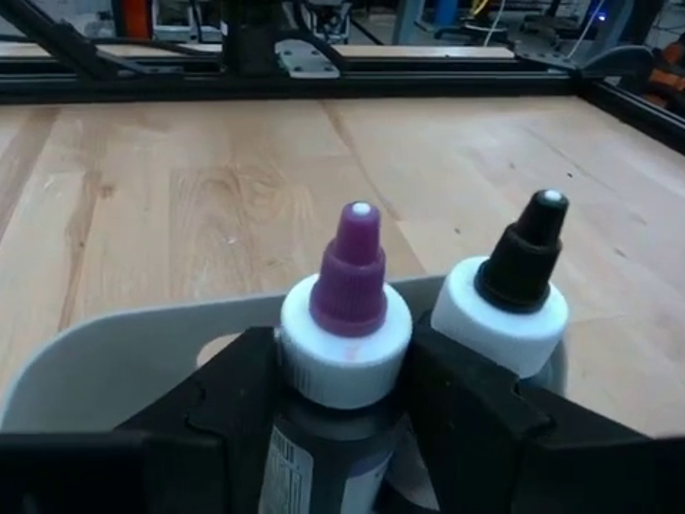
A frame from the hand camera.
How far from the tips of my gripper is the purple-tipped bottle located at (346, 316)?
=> 2.3 cm
